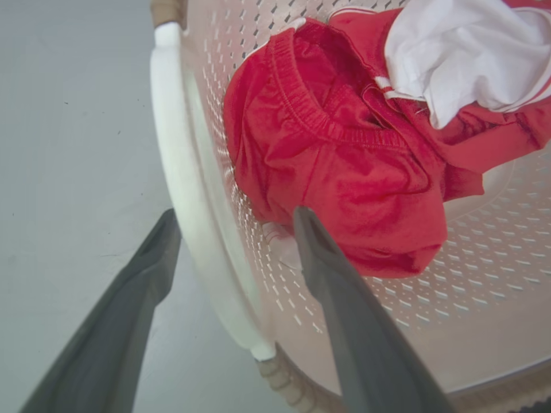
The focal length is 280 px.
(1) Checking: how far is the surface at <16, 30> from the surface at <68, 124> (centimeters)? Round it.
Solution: 10 centimeters.
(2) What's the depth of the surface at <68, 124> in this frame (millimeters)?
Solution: 239 millimeters.
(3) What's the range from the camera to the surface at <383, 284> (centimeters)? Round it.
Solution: 21 centimeters.
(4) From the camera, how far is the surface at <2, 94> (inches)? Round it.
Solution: 9 inches.
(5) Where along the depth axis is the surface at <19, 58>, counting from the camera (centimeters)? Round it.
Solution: 23 centimeters.
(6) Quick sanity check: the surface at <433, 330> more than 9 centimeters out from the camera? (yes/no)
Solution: Yes.
